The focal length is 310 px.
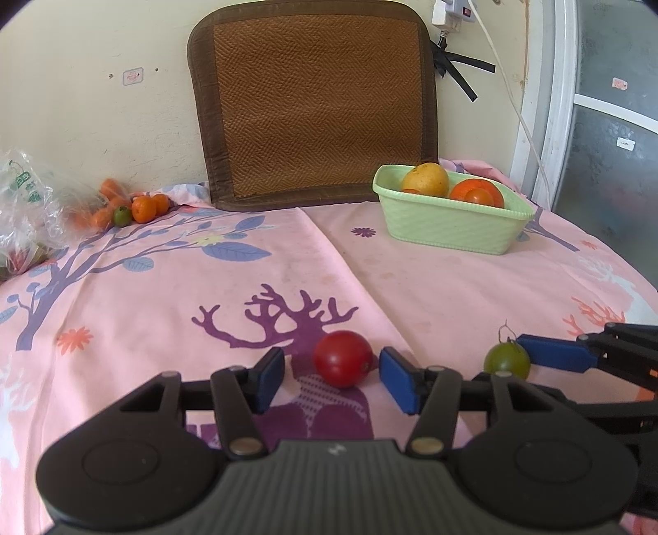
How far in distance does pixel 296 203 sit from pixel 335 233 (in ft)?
0.38

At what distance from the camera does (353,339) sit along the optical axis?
0.15 m

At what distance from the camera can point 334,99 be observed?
1.335 feet

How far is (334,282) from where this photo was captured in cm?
23.4

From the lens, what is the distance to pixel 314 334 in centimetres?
18.7

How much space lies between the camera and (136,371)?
0.15 m

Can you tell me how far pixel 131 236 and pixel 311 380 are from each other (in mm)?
304

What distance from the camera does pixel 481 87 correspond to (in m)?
0.47

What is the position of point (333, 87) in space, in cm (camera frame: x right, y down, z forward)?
(-0.4, -29.7, 39.8)

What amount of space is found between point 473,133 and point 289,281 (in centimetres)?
52.5

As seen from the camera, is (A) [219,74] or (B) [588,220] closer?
(A) [219,74]

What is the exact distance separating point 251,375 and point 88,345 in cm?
14.5

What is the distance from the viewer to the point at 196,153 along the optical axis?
406mm

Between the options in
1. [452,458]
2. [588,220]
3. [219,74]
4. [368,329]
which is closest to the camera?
[452,458]

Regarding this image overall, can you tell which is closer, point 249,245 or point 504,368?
point 504,368

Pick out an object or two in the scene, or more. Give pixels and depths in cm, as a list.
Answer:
- pink printed bedsheet (432,288): 23.4 cm
- red tomato (344,359): 14.3 cm

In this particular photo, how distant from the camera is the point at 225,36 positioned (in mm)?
306

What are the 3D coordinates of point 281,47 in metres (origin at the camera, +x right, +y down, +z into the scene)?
(-0.080, -0.340, 0.340)
